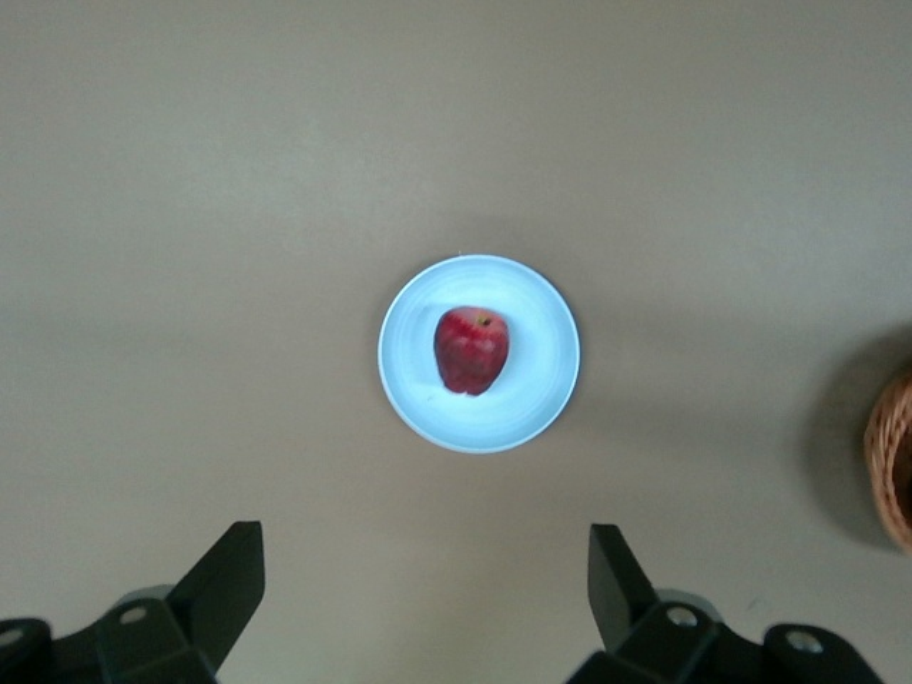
The apple lies to the gripper's right.
Moving straight along its axis, the tool tip reaches the level of the blue plate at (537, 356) after 404 millimeters.
The left-right offset of the blue plate with respect to the end effector is 89 millimeters to the right.
